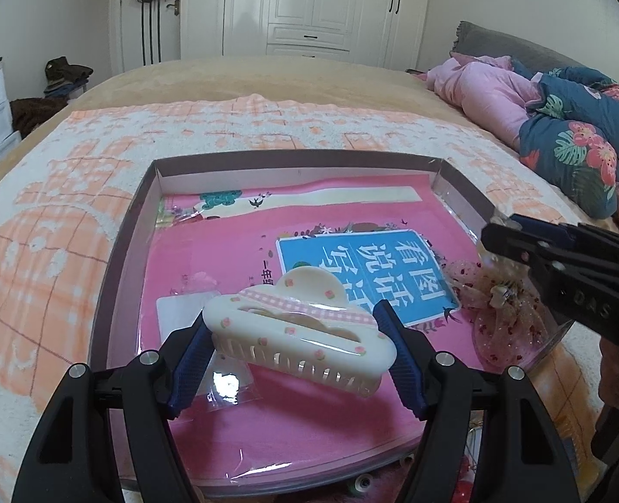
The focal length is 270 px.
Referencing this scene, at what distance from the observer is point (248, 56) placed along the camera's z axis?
106.9cm

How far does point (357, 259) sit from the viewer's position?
0.614 ft

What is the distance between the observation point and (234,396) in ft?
0.368

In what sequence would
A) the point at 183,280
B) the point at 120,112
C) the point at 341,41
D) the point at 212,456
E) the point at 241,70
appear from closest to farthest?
1. the point at 212,456
2. the point at 183,280
3. the point at 120,112
4. the point at 241,70
5. the point at 341,41

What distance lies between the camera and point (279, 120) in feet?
1.171

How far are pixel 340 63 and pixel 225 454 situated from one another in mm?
1605

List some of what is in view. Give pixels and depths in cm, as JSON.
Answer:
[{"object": "tray", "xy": [296, 157], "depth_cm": 22.7}]

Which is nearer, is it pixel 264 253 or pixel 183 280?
pixel 183 280

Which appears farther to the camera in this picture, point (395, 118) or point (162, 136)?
point (395, 118)

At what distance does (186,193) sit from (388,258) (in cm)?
17.8

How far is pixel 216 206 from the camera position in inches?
8.30

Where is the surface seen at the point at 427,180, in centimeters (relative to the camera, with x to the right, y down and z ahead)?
(13.6, -8.0, 27.7)

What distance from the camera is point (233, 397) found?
0.367 feet

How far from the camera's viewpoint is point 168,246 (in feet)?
0.571

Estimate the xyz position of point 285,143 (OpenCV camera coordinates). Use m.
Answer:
(-0.029, -0.135, 0.313)

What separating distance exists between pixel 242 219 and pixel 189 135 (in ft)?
0.627

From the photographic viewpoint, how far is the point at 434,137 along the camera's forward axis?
42.8cm

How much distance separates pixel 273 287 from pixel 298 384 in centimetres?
5.4
